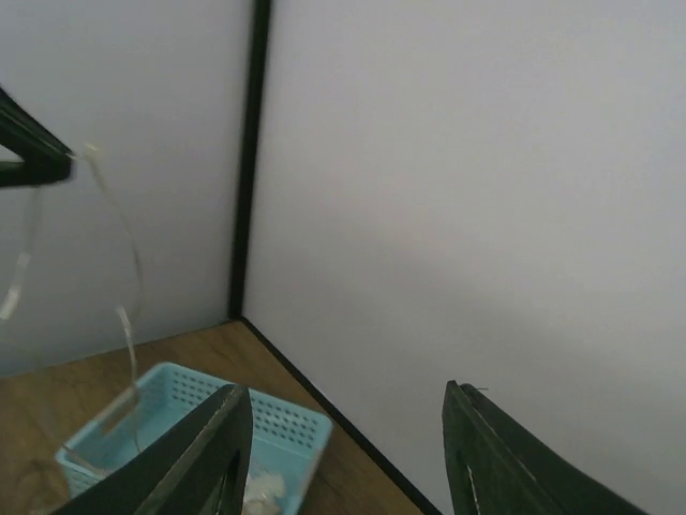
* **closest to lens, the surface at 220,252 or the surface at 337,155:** The surface at 337,155
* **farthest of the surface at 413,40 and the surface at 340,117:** The surface at 340,117
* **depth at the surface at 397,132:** 24 inches
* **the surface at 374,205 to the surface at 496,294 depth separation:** 5 inches
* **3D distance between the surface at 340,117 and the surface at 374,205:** 6 inches
